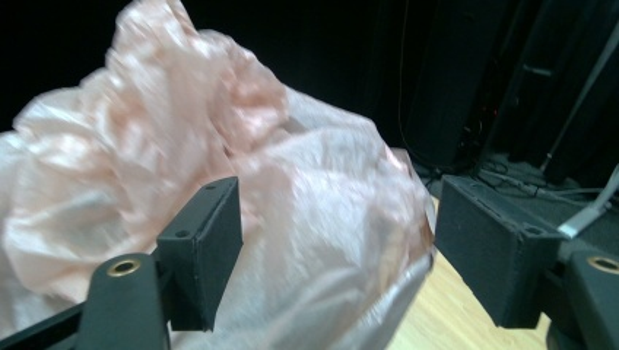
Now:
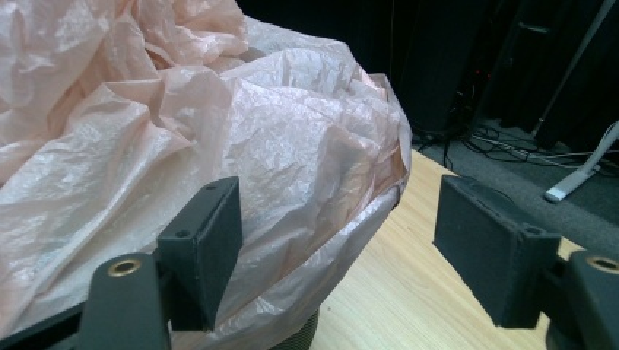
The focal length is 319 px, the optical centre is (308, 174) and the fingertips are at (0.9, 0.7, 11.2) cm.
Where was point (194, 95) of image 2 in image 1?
[260, 180]
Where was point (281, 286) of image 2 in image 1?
[339, 343]
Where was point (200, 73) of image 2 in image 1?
[265, 164]
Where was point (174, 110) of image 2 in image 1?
[244, 192]
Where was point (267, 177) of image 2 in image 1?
[325, 248]
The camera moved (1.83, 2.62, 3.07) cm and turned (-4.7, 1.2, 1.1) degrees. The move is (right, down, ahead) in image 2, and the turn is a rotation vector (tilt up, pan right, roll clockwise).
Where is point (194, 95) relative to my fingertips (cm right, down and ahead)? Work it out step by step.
Match in image 1: (260, 180)
Lens distortion: small
With the camera's turn undone = (260, 180) rotated by (4.7, -1.2, -1.1) degrees = (253, 155)
Shift in y = 155 - 95 = 60 px
Pixels from centre = 155 - 174 = -19 px
Depth = (focal length * move down - pixels from centre * move ahead) / shift = (319 * 2.62 - (-19) * 3.07) / 60 = (835.78 - (-58.33)) / 60 = 894.11 / 60 = 14.9 cm
Right of the camera = (x - centre x) * depth / focal length = (194 - 308) * 14.9 / 319 = -5.3 cm
Down from the camera = (y - centre y) * depth / focal length = (95 - 174) * 14.9 / 319 = -3.7 cm
From the fingertips = (right, down, depth) - fingertips = (-5.3, -3.7, 14.9) - (0.9, 0.7, 11.2) = (-6.2, -4.4, 3.7) cm
Between the fingers? no
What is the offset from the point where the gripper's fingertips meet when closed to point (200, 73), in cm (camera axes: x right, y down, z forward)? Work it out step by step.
Match in image 1: (265, 164)
Lens distortion: small
With the camera's turn undone = (265, 164) rotated by (4.7, -1.2, -1.1) degrees = (257, 139)
Shift in y = 139 - 73 = 66 px
Pixels from centre = 139 - 174 = -35 px
Depth = (focal length * move down - pixels from centre * move ahead) / shift = (319 * 2.62 - (-35) * 3.07) / 66 = (835.78 - (-107.45)) / 66 = 943.23 / 66 = 14.3 cm
Right of the camera = (x - centre x) * depth / focal length = (200 - 308) * 14.3 / 319 = -4.8 cm
Down from the camera = (y - centre y) * depth / focal length = (73 - 174) * 14.3 / 319 = -4.5 cm
From the fingertips = (right, down, depth) - fingertips = (-4.8, -4.5, 14.3) - (0.9, 0.7, 11.2) = (-5.7, -5.2, 3.1) cm
Between the fingers? no
